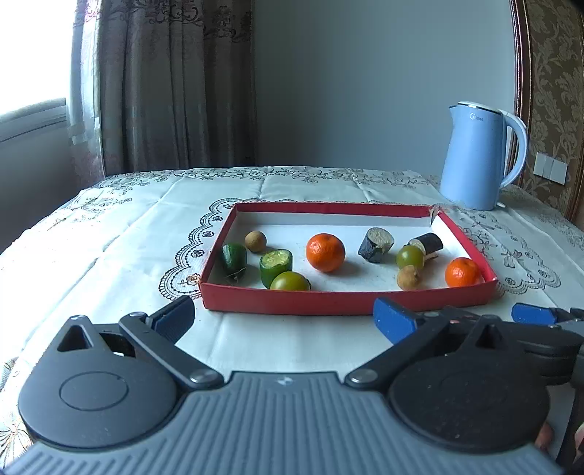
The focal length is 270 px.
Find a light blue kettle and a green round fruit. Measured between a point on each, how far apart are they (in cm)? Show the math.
Light blue kettle: pixel (478, 157), depth ≈ 45.7 cm
Green round fruit: pixel (290, 281), depth ≈ 24.1 cm
Gap across the image ≈ 45.7 cm
Depth gap = 45.7 - 24.1 = 21.6 cm
Total distance = sqrt(gap across the image^2 + depth gap^2) = sqrt(45.7^2 + 21.6^2) = 50.5 cm
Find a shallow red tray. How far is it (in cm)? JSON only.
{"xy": [343, 301], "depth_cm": 23.0}
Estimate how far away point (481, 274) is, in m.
0.260
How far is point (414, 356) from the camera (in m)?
0.066
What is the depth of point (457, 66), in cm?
82.3
